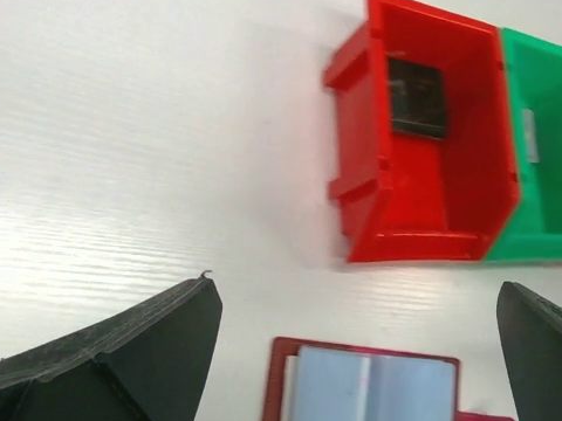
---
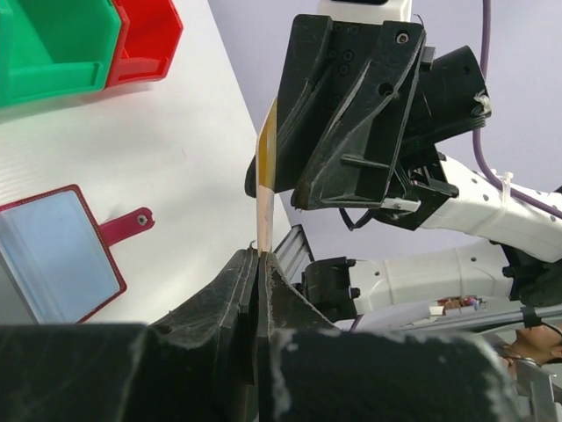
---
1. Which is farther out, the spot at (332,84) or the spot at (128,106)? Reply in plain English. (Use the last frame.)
The spot at (128,106).
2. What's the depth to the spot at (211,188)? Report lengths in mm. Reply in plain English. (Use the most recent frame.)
It's roughly 548mm from the lens.
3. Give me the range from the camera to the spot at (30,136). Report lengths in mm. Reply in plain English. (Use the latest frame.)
Looks like 299mm.
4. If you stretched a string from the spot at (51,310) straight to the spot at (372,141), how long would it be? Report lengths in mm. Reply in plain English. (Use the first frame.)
roughly 213mm
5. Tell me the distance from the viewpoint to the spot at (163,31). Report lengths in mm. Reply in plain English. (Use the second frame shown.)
That's 427mm.
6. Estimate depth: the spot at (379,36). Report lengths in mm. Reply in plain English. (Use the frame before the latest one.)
Maybe 331mm.
